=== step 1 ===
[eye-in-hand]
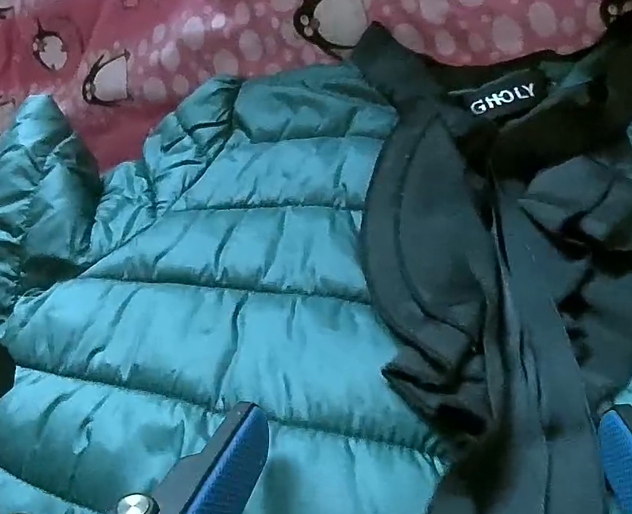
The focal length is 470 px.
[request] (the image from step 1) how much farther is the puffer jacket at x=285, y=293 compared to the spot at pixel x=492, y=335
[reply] Estimated 46 mm.
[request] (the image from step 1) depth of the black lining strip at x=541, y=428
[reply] The camera is 105 mm from the black lining strip at x=541, y=428.
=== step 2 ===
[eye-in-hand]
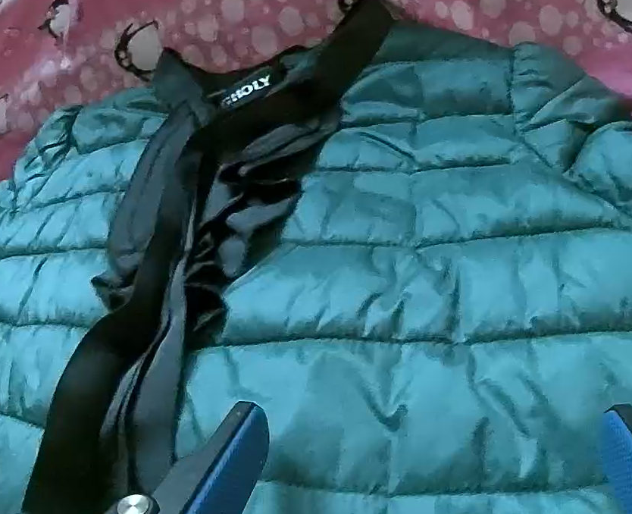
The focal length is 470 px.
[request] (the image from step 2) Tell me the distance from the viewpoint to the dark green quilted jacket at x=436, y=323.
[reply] Roughly 150 mm from the viewpoint.
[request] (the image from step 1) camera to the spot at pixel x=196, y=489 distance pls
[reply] The depth is 82 mm.
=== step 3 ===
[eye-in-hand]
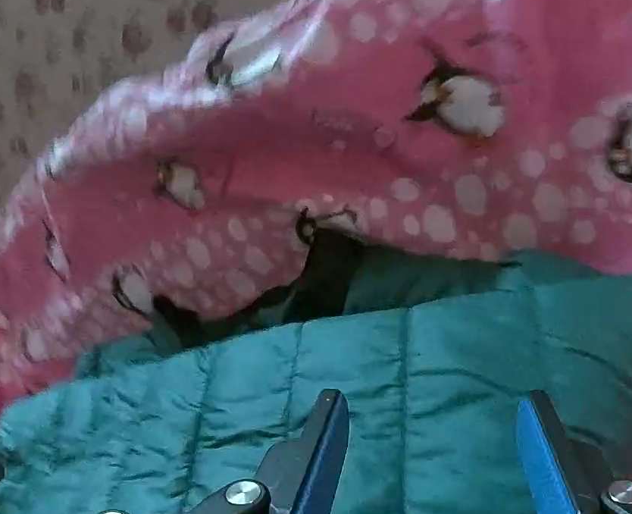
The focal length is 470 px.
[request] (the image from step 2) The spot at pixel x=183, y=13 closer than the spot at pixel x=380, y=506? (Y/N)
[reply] N
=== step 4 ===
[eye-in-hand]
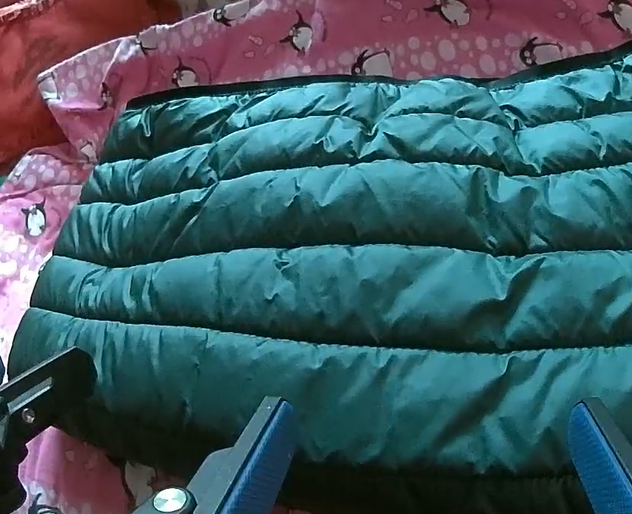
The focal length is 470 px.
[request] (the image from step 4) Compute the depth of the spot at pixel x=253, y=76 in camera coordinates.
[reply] It's about 563 mm away.
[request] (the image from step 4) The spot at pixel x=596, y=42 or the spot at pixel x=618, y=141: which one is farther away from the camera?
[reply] The farther one is the spot at pixel x=596, y=42.
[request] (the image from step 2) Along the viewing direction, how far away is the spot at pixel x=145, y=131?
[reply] The camera is 306 mm from the spot at pixel x=145, y=131.
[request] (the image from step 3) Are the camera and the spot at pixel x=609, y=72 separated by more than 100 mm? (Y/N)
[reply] Y
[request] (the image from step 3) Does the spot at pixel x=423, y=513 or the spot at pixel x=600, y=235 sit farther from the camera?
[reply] The spot at pixel x=600, y=235 is further away.
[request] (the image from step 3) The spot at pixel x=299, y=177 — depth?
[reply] Looks like 266 mm.
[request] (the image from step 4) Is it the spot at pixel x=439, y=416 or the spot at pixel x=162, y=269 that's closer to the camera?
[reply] That would be the spot at pixel x=439, y=416.
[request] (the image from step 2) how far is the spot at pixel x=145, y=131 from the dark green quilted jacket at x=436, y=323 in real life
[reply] Around 249 mm.
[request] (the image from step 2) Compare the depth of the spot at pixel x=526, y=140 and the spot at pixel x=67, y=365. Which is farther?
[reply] That's the spot at pixel x=526, y=140.
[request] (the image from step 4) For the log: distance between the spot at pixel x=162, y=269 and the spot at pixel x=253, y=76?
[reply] It comes to 416 mm.
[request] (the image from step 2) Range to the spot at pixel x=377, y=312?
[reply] Maybe 156 mm.
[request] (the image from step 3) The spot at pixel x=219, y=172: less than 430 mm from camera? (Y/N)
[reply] Y
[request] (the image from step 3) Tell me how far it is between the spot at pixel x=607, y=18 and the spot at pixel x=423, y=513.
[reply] Looks like 238 mm.
